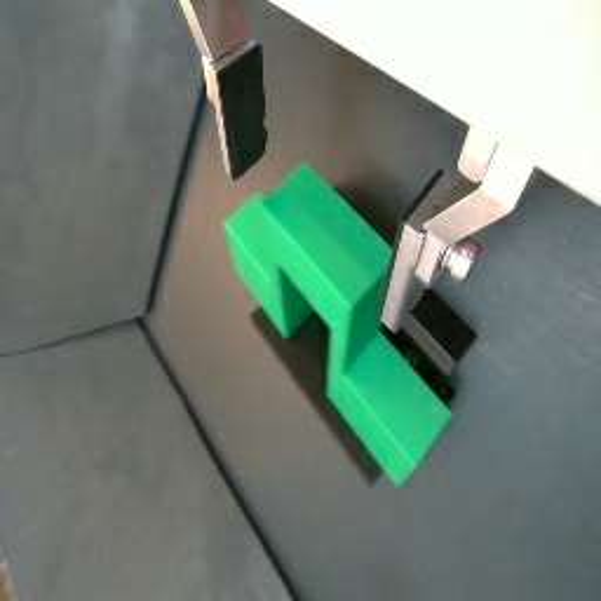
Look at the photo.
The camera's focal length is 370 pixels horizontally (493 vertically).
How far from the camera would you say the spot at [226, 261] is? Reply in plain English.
As far as I can tell, the spot at [226, 261] is 33.2 centimetres from the camera.
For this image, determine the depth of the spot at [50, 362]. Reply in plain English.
The spot at [50, 362] has a depth from the camera of 42.4 centimetres.
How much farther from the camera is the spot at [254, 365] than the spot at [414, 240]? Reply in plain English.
With the spot at [414, 240] set to zero depth, the spot at [254, 365] sits at 22.1 centimetres.
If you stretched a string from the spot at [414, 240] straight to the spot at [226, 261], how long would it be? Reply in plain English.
From the spot at [414, 240] to the spot at [226, 261] it is 24.8 centimetres.
